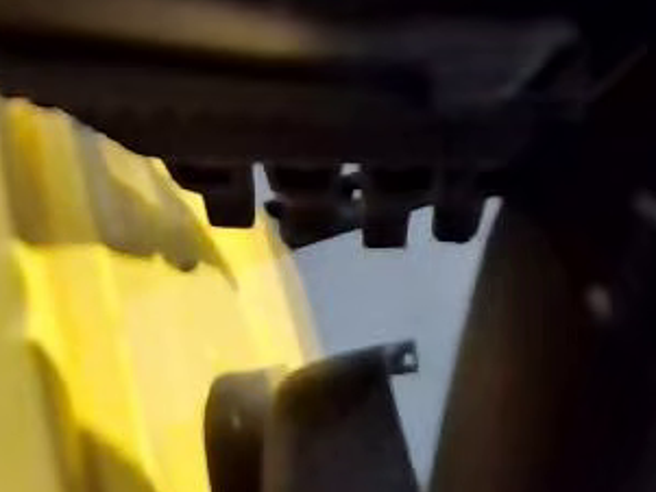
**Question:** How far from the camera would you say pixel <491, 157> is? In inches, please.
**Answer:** approximately 2.3 in

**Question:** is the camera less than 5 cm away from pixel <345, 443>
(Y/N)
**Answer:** N

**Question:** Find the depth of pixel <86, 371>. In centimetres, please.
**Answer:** approximately 8.7 cm

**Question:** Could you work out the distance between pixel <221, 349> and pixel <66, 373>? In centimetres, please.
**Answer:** approximately 5.9 cm

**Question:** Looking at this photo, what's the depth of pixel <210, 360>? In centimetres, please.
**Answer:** approximately 13.2 cm

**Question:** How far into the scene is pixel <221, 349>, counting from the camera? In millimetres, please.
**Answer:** approximately 141 mm

